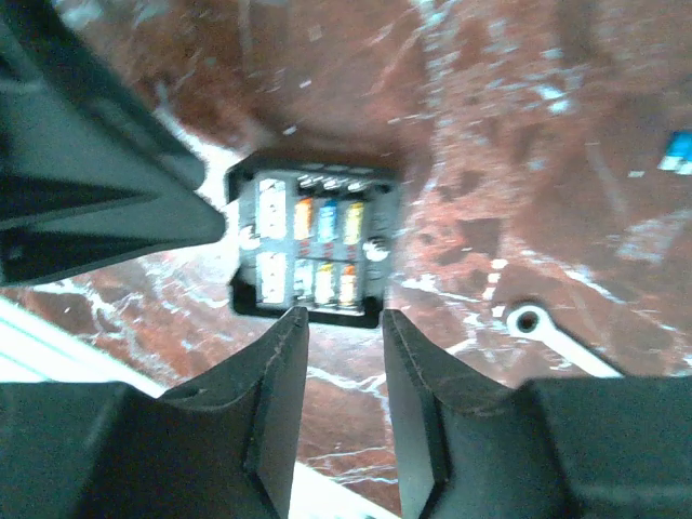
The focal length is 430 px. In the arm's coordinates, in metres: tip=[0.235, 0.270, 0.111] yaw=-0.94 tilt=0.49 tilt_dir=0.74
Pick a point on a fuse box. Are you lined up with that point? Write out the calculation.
Fuse box: at (315, 249)
Going straight down, the gripper lands at: (347, 241)
Offset right in the picture ≈ -0.017 m
Offset up in the picture ≈ -0.005 m
Picture right, in the arm's axes = (cos(yaw), sin(yaw)) = (cos(-0.94), sin(-0.94)) = (0.590, -0.808)
Picture up, in the arm's axes = (-sin(yaw), cos(yaw)) = (0.808, 0.590)
Move = offset right × picture right + offset up × picture up = -0.017 × (0.590, -0.808) + (-0.005) × (0.808, 0.590) = (-0.014, 0.011) m
Goal = tip + move = (0.235, 0.270) + (-0.014, 0.011) = (0.221, 0.281) m
Length of the move = √((-0.014)² + 0.011²) = 0.018 m
Lined up (within 0.02 m)? 0.018 < 0.02, so yes
